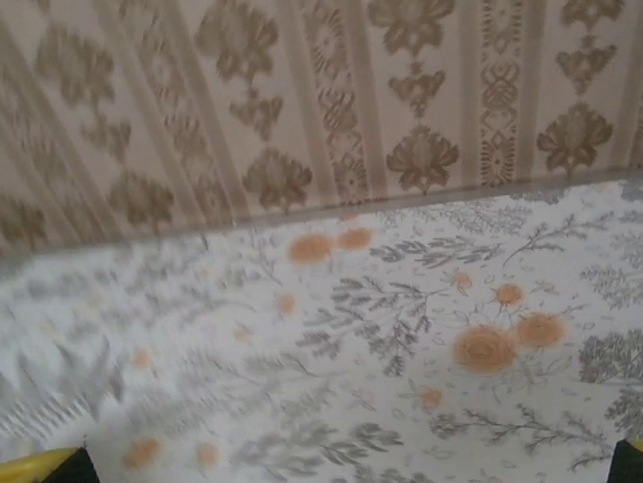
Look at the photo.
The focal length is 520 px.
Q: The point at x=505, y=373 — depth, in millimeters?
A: 330mm
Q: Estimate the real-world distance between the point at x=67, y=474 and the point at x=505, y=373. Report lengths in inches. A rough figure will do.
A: 12in
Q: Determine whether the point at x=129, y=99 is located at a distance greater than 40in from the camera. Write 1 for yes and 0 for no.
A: 0
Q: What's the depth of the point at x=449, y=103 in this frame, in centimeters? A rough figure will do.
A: 46cm
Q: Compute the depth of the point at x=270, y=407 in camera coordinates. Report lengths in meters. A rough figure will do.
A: 0.34m
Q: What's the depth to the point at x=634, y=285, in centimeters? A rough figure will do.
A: 36cm
